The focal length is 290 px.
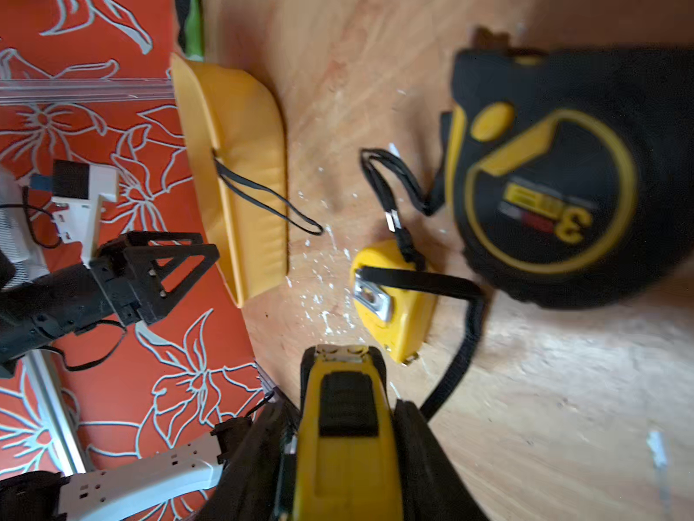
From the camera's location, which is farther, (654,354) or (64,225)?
(64,225)

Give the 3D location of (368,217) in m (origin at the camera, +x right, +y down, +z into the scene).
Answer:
(0.014, -0.027, 0.196)

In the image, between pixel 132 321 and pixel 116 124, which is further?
pixel 116 124

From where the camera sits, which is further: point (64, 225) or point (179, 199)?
point (179, 199)

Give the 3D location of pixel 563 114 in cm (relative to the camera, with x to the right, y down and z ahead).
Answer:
(4.9, -3.1, 6.5)

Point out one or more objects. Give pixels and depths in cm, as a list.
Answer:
- yellow-and-black tape measure (344,473): 6.5 cm
- large black tape measure (569,180): 6.8 cm
- small yellow tape measure (393,301): 15.9 cm

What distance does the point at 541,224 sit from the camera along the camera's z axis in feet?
0.245

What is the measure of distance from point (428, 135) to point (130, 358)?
0.859m

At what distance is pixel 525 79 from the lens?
7.0cm

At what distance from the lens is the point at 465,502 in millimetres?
56

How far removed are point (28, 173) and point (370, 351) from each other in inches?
36.15

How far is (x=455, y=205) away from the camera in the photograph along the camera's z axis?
3.73 inches

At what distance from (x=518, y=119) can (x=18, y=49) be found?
0.878 m

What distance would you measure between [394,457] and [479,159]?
0.077 meters

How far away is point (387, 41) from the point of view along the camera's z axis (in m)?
0.142

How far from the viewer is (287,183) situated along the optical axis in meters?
0.294

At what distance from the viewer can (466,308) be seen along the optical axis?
0.145 meters

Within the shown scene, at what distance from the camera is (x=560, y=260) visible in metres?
0.073
